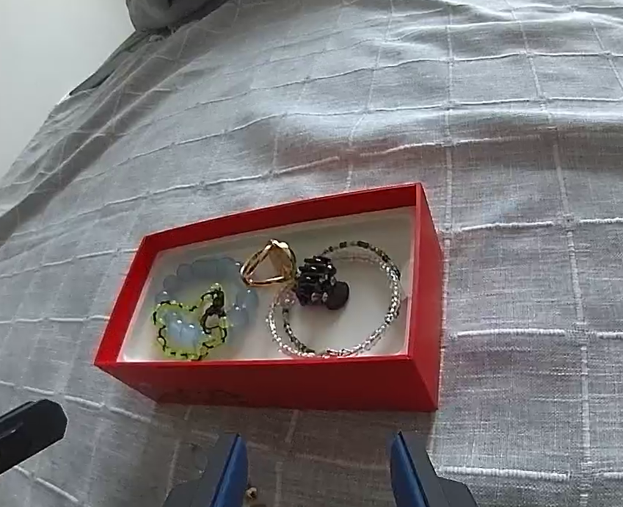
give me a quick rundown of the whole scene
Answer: An open red box with a white interior sits on a grey fabric with a raised grid pattern. Inside are beaded bracelets, a gold-coloured ring-like piece and a small black item. Dark gripper fingers with blue edges show at the bottom of the frame.
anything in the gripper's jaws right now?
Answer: No, the jaws look empty.
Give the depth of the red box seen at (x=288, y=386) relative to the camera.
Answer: Roughly 0.196 meters
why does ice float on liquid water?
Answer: Ice is less dense than liquid water because its molecules lock into a more open structure when it freezes.
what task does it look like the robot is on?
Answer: It looks like it's picking up jewelry from, or placing it into, an open box.
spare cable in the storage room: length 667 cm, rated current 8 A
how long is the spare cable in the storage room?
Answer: 667 cm
